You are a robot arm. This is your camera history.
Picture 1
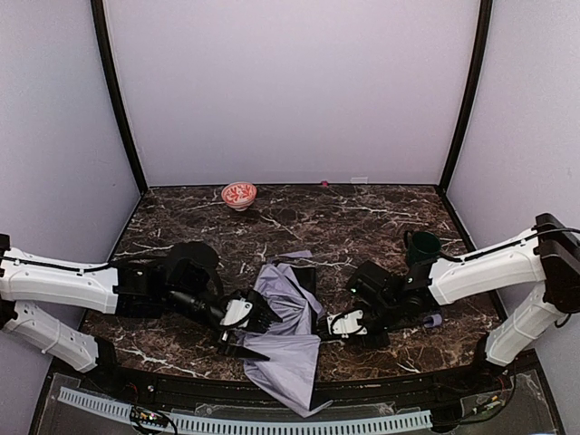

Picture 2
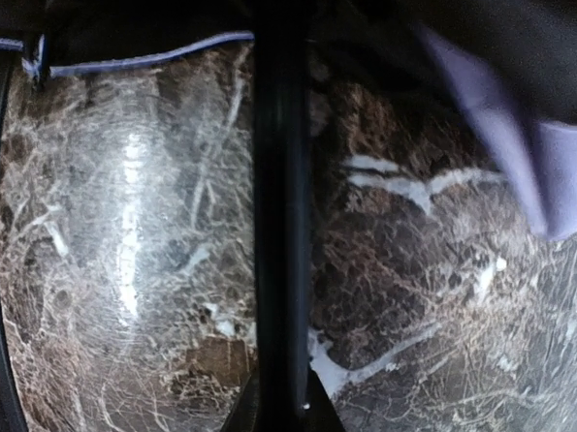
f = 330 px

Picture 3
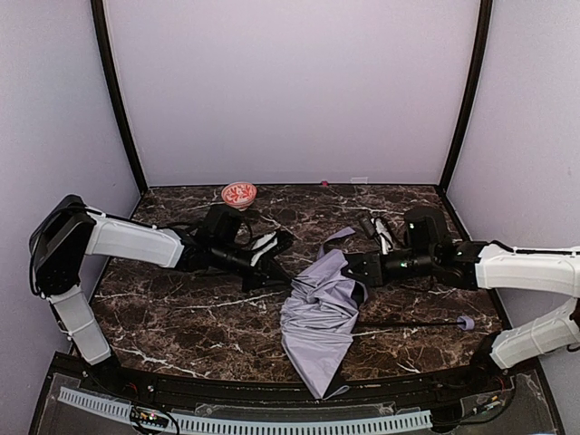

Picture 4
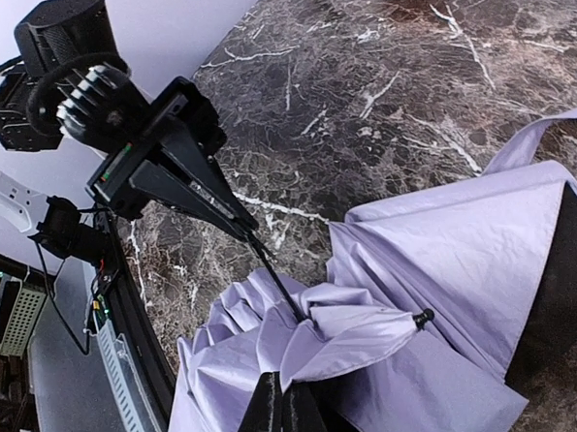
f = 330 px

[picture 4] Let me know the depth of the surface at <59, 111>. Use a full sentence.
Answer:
The camera sees the surface at <59, 111> at a depth of 11.2 centimeters.
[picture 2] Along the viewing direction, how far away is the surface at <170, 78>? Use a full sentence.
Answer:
The surface at <170, 78> has a depth from the camera of 8.3 centimeters.
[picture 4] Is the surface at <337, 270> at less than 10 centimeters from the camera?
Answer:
no
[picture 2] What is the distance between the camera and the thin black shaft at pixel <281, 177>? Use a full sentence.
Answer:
The distance between the lens and the thin black shaft at pixel <281, 177> is 8.8 centimeters.
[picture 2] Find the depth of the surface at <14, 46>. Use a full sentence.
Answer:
The surface at <14, 46> sits 7.2 centimeters from the camera.
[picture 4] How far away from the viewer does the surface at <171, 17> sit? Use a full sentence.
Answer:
The scene depth at the surface at <171, 17> is 60.2 centimeters.
